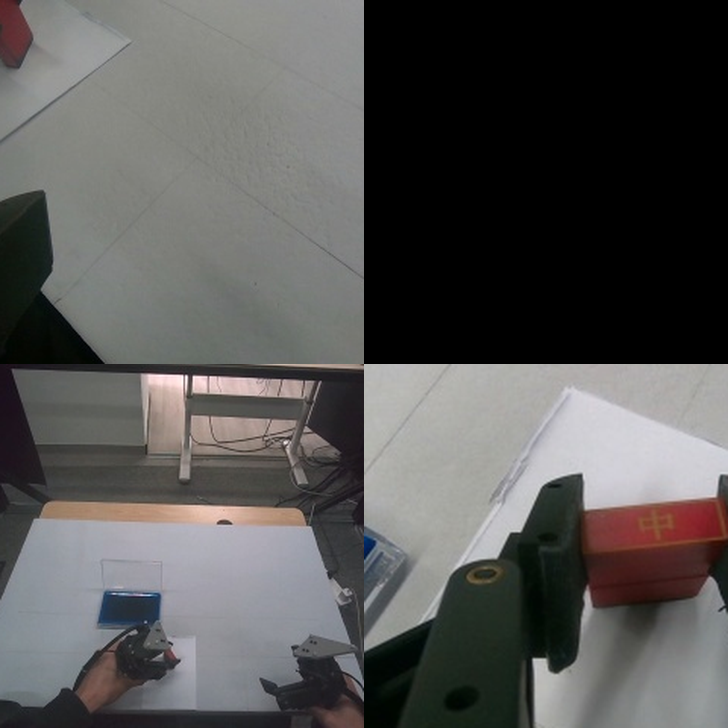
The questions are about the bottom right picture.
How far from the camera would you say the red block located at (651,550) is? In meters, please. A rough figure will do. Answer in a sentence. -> The distance from the camera to the red block located at (651,550) is 0.10 m.
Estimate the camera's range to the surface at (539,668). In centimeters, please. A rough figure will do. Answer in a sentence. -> The distance from the camera to the surface at (539,668) is 13 cm.
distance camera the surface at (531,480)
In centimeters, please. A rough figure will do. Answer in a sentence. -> In camera coordinates, the surface at (531,480) has a depth of 15 cm.
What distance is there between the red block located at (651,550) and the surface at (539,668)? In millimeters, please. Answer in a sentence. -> The straight-line distance between the red block located at (651,550) and the surface at (539,668) is 53 mm.
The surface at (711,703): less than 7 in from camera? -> yes
